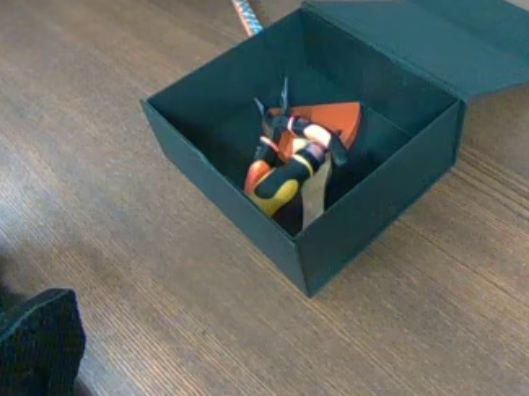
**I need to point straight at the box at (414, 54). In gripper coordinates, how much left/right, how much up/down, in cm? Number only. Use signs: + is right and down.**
6.8, 6.9

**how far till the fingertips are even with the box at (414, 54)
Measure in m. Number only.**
0.389

